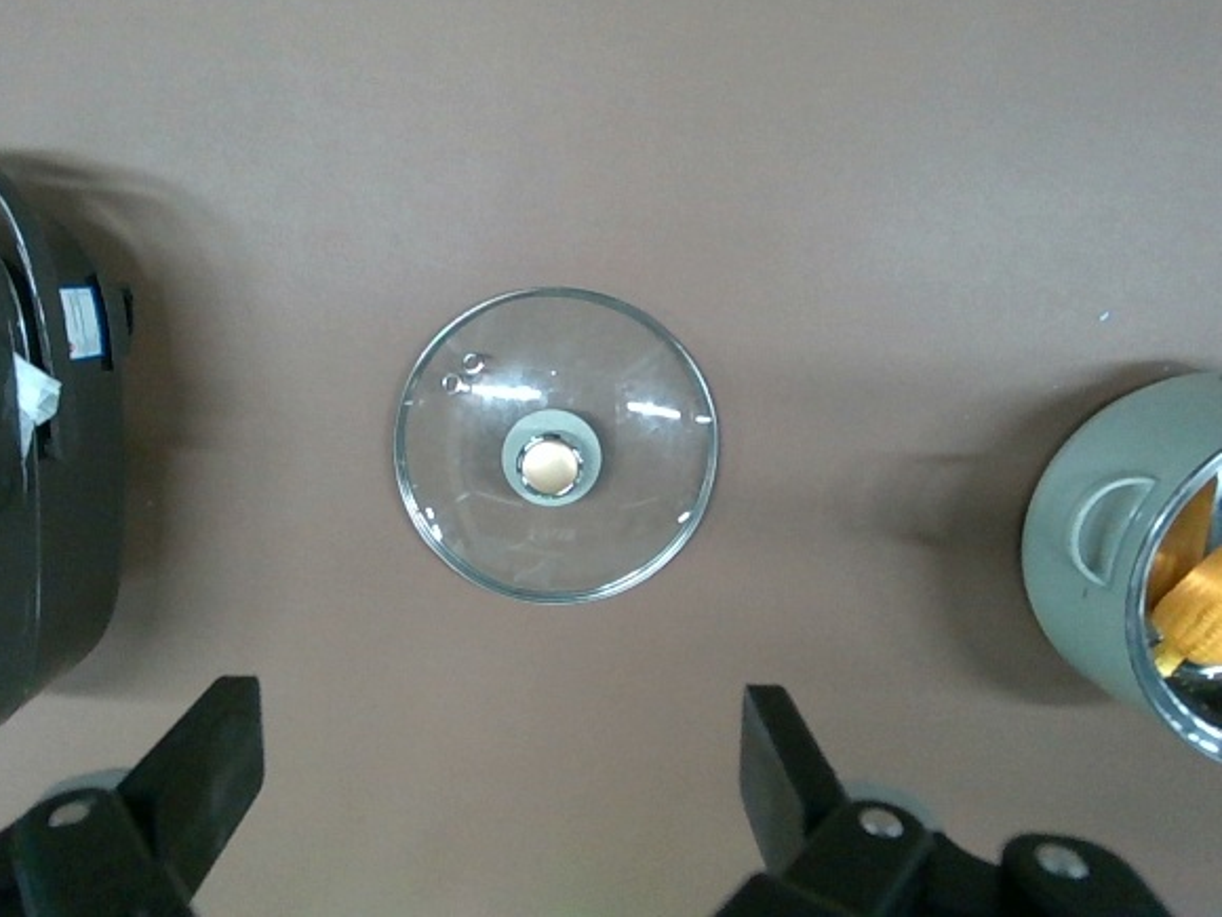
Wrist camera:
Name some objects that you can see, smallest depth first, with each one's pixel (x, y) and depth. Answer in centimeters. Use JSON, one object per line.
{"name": "light green pot", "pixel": [1098, 515], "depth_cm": 50.9}
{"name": "glass pot lid", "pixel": [553, 445], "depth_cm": 55.5}

